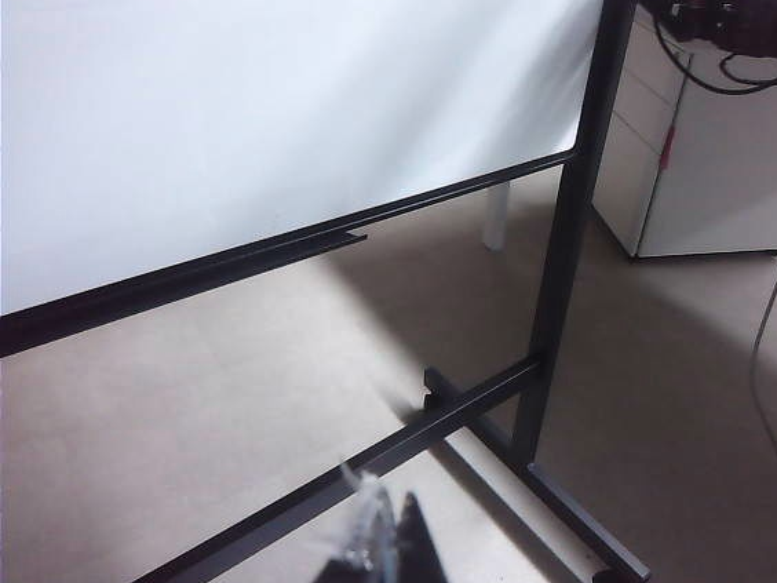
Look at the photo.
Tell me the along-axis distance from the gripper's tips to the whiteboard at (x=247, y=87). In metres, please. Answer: approx. 0.390m
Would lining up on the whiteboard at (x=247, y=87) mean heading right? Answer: nope
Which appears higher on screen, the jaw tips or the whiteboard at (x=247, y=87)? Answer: the whiteboard at (x=247, y=87)
